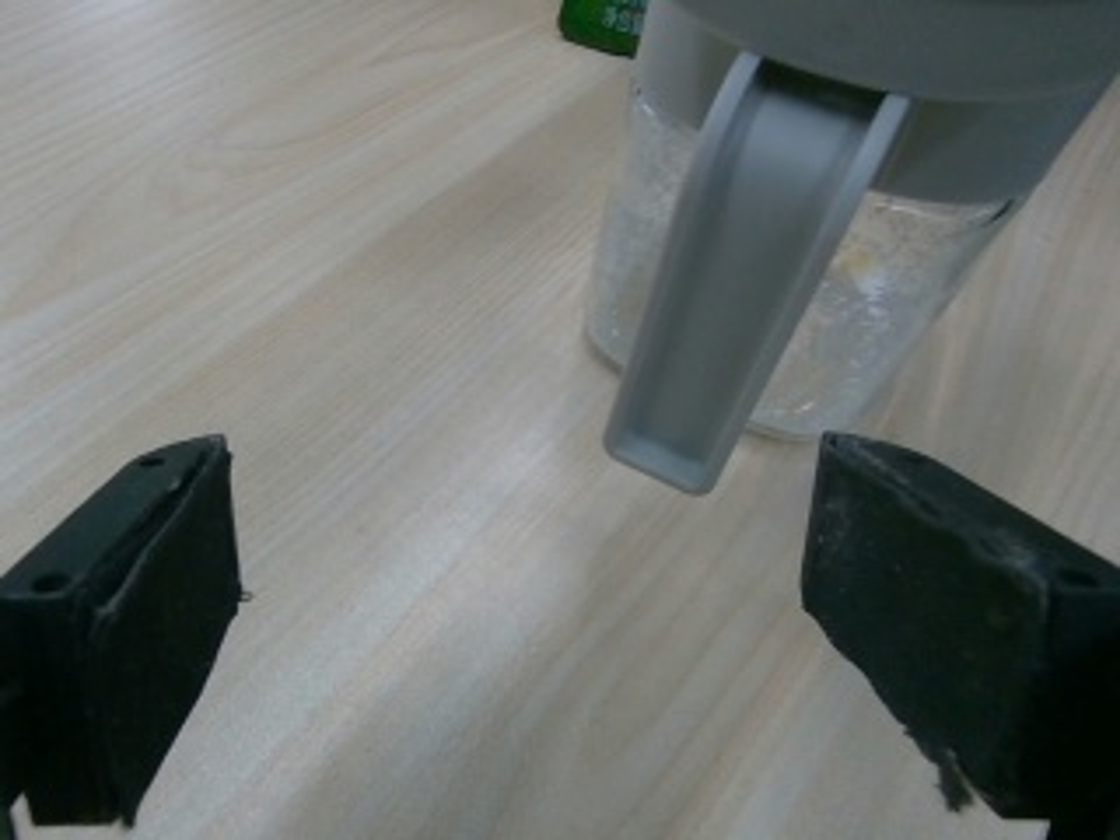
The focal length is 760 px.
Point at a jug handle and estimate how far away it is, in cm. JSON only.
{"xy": [799, 131], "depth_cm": 10.3}
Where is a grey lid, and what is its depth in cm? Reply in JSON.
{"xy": [978, 50], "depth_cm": 9.2}
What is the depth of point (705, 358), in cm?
12.5
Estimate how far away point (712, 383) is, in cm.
12.8
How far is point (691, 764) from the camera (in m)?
0.134
